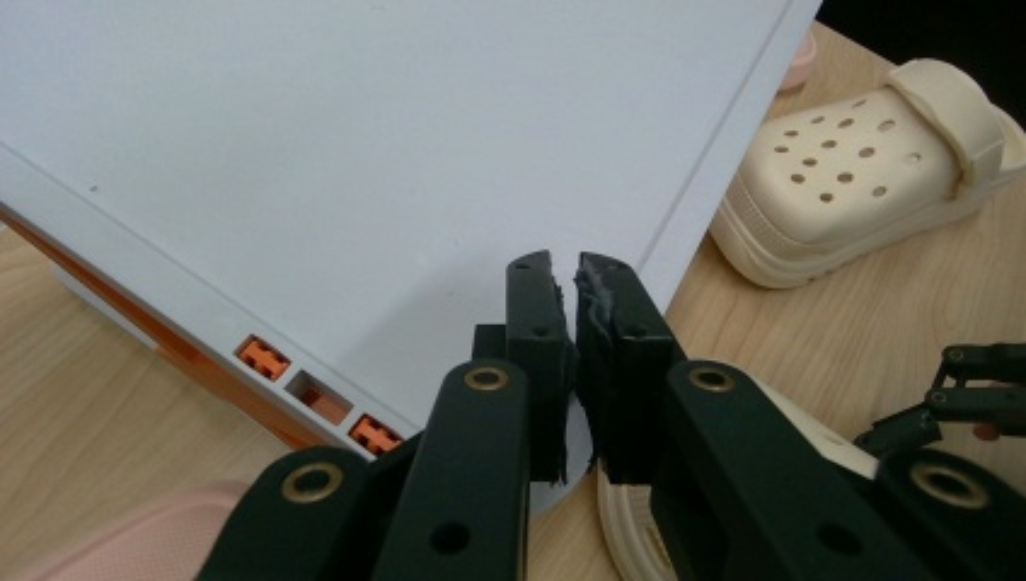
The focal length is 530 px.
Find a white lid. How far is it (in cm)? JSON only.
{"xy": [364, 182], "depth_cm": 12.3}
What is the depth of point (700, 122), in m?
0.150
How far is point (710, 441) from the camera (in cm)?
6.0
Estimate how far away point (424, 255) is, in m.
0.118
